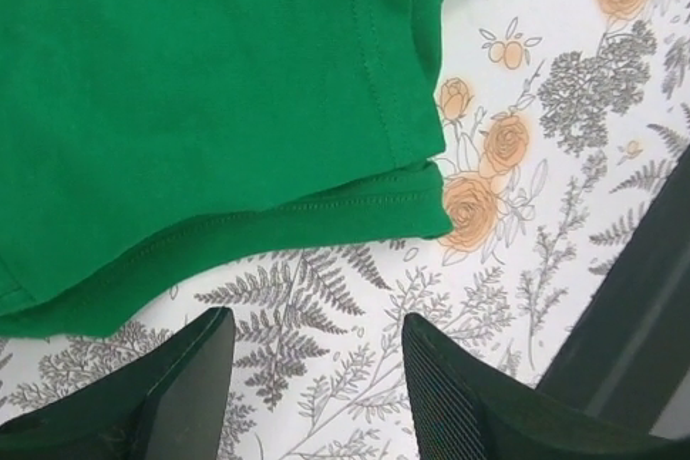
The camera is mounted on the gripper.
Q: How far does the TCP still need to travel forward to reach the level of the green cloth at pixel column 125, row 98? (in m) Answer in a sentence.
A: To be level with the green cloth, the gripper must still advance 0.069 m.
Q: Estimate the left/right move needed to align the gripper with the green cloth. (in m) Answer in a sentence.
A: I need to move sideways to line up with the green cloth, and the move is 0.061 m to the left.
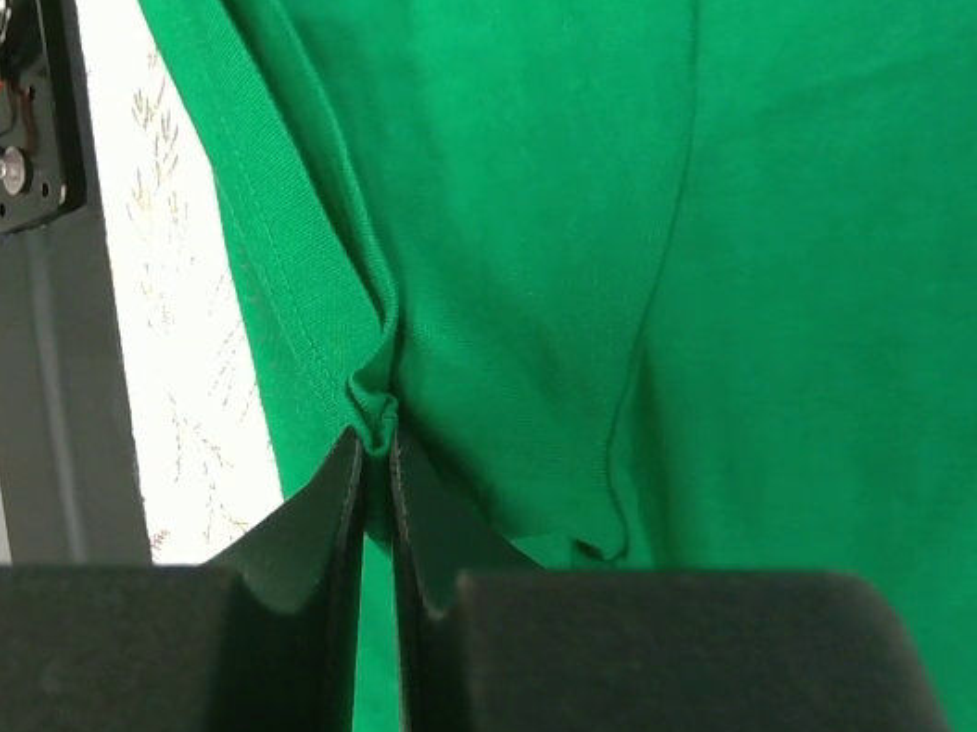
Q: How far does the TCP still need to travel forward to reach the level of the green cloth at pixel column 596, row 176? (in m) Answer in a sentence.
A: To be level with the green cloth, the gripper must still advance 0.036 m.
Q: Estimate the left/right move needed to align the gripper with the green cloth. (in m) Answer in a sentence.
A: I need to move sideways to line up with the green cloth, and the move is 0.043 m to the right.
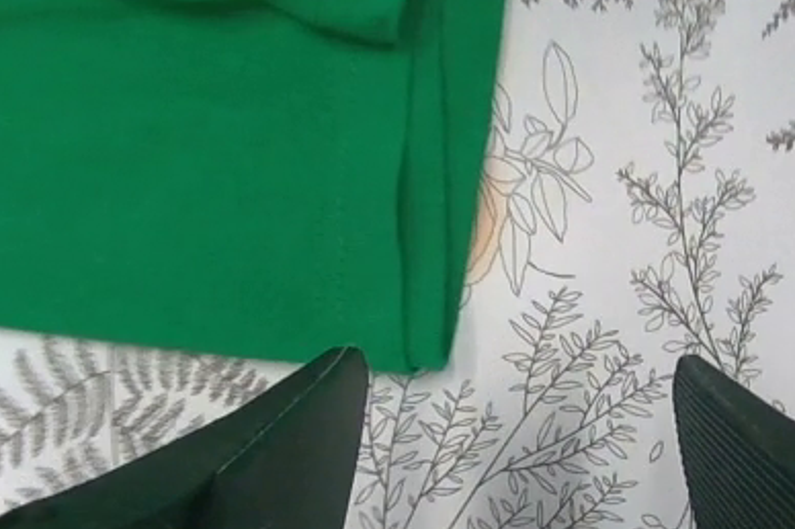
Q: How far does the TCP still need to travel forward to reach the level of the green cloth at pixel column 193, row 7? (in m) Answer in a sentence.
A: To be level with the green cloth, the gripper must still advance 0.091 m.
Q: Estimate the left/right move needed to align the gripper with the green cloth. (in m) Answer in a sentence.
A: I need to move sideways to line up with the green cloth, and the move is 0.079 m to the left.
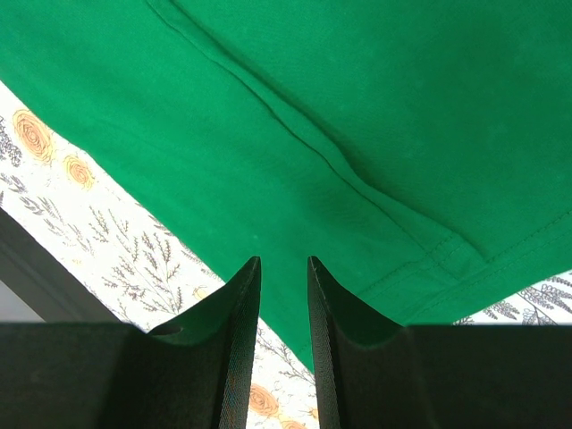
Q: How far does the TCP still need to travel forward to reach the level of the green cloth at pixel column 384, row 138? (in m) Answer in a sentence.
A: To be level with the green cloth, the gripper must still advance 0.039 m.
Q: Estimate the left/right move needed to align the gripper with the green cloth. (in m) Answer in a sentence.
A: I need to move sideways to line up with the green cloth, and the move is 0.042 m to the right.
